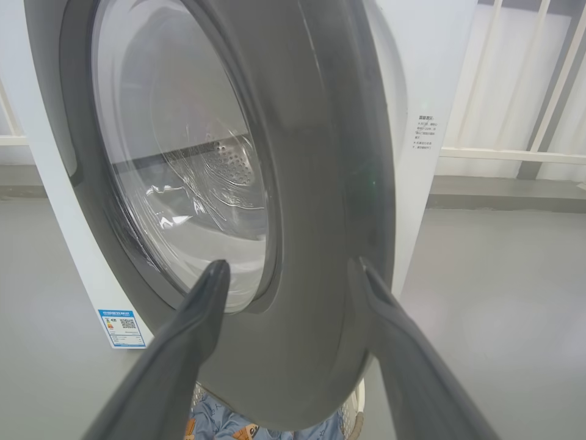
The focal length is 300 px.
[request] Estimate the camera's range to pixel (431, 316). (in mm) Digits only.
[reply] 744
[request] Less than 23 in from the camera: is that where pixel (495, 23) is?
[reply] No
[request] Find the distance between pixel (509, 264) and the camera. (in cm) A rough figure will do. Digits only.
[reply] 92
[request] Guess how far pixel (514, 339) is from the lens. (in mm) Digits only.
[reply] 682
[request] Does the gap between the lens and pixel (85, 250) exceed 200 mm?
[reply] Yes
